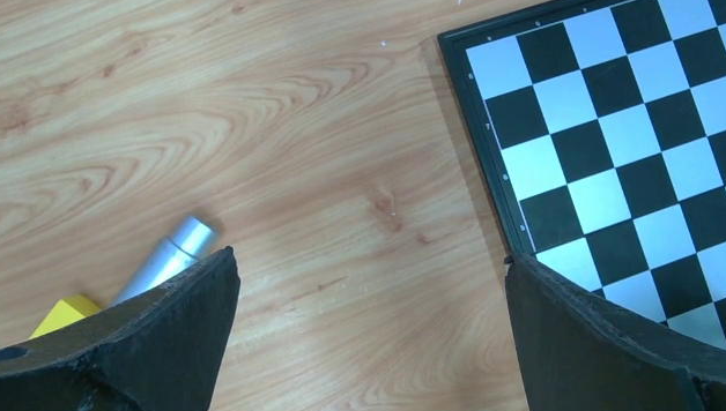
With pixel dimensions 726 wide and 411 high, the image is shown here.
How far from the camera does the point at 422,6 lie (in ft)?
1.154

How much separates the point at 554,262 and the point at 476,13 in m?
0.183

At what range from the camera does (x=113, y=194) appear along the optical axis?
33.6 centimetres

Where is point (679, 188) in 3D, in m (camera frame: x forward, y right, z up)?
(0.333, 0.216, 0.011)

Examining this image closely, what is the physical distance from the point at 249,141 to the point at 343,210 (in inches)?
3.14

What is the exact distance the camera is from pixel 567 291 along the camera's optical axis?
10.8cm

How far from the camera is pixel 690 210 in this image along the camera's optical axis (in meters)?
0.333

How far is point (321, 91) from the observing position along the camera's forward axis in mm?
346

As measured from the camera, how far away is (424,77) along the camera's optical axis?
1.147ft

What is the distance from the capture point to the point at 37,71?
337mm

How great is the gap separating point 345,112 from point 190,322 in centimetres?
25.4

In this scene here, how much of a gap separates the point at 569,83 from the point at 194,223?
26.2cm

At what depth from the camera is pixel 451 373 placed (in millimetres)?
342

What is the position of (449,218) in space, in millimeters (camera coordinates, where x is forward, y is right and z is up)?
(346, 60, -9)

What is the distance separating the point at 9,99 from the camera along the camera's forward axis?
335mm

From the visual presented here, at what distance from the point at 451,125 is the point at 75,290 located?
275mm

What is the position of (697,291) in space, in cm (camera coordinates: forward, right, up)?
(33.1, 22.7, -5.8)

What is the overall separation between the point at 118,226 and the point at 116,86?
0.312 feet
